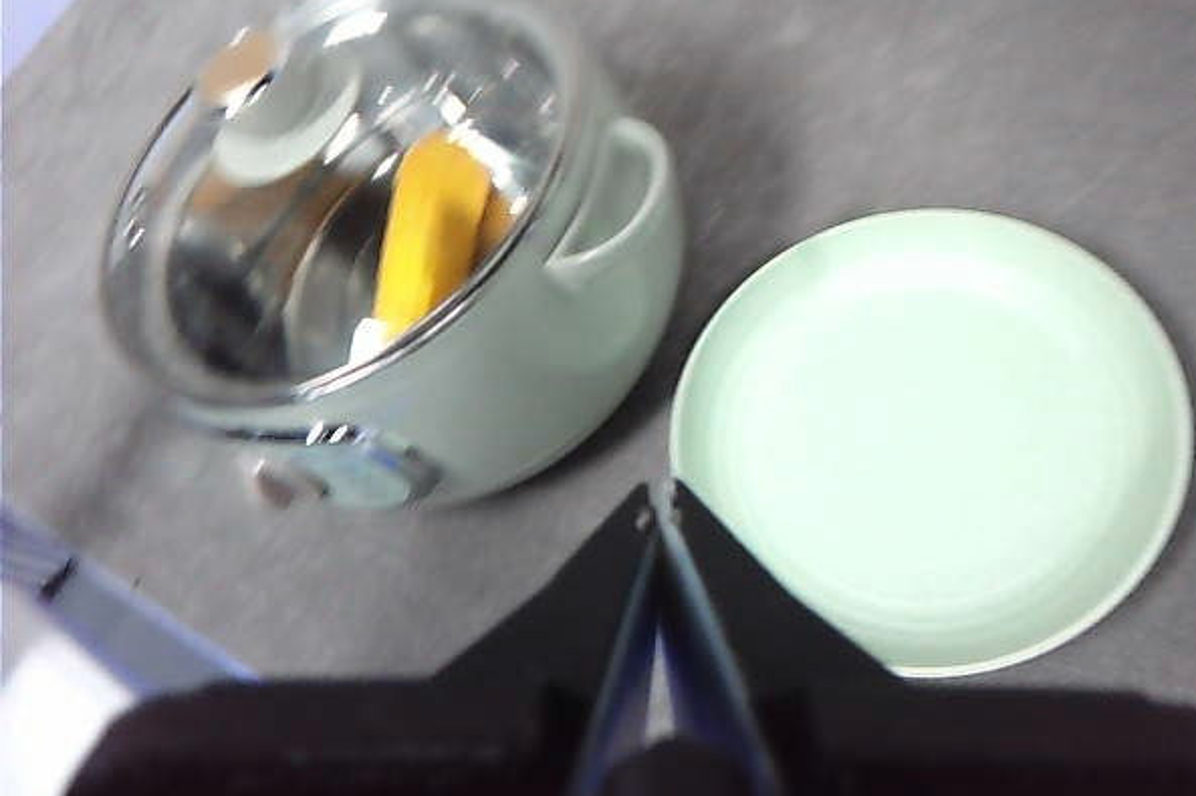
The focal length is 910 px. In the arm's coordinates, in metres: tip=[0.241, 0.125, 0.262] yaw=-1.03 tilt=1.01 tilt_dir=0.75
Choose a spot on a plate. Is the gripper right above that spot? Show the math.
Plate: pixel (934, 414)
Spot straight below the gripper: (870, 779)
Gap right in the image ≈ 0.046 m
Gap up in the image ≈ 0.137 m
Image right, in the arm's axes = (cos(yaw), sin(yaw)) = (cos(-1.03), sin(-1.03)) = (0.515, -0.857)
Image up, in the arm's axes = (-sin(yaw), cos(yaw)) = (0.857, 0.515)
Move = gap right * image right + gap up * image up = 0.046 * (0.515, -0.857) + 0.137 * (0.857, 0.515) = (0.141, 0.031) m
New position = tip + move = (0.241, 0.125) + (0.141, 0.031) = (0.382, 0.156) m
Length of the move = sqrt(0.141^2 + 0.031^2) = 0.144 m
Lined up (within 0.02 m)? 0.144 >= 0.02, so no
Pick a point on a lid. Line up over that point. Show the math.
Lid: pixel (351, 162)
Spot straight below the gripper: (870, 779)
Gap right in the image ≈ -0.231 m
Gap up in the image ≈ 0.300 m
Image right, in the arm's axes = (cos(yaw), sin(yaw)) = (cos(-1.03), sin(-1.03)) = (0.515, -0.857)
Image up, in the arm's axes = (-sin(yaw), cos(yaw)) = (0.857, 0.515)
Move = gap right * image right + gap up * image up = -0.231 * (0.515, -0.857) + 0.300 * (0.857, 0.515) = (0.138, 0.352) m
New position = tip + move = (0.241, 0.125) + (0.138, 0.352) = (0.379, 0.477) m
Length of the move = sqrt(0.138^2 + 0.352^2) = 0.378 m
Already lined up (within 0.02 m)? 0.378 >= 0.02, so no
